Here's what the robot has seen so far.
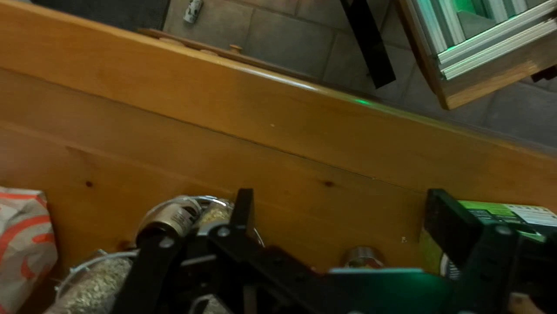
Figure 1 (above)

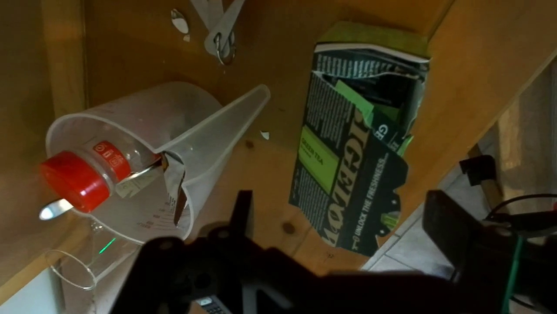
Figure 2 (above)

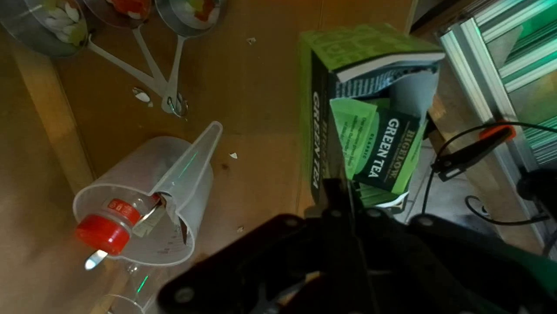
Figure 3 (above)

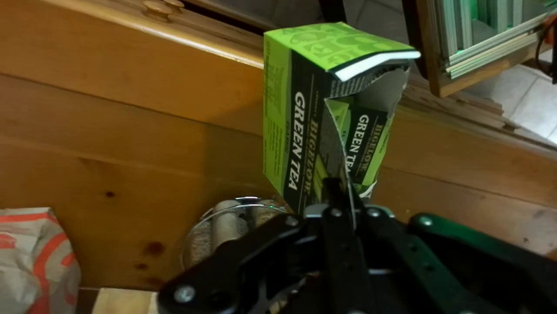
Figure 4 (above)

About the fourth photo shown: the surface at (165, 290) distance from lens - 8.7 cm.
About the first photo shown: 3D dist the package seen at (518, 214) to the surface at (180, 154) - 41.1 cm.
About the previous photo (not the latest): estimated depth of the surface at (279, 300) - 11.4 cm.
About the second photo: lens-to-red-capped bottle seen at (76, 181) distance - 25.0 cm.
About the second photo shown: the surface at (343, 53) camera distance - 18.8 cm.
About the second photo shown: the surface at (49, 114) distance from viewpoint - 34.9 cm.
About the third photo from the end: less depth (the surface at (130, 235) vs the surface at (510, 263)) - The surface at (510, 263).
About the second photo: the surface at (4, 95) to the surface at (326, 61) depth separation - 9.6 cm.
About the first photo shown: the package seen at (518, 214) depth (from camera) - 35.8 cm.
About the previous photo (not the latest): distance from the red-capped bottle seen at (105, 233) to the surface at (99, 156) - 17.0 cm.
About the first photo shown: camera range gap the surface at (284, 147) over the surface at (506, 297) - 33.0 cm.
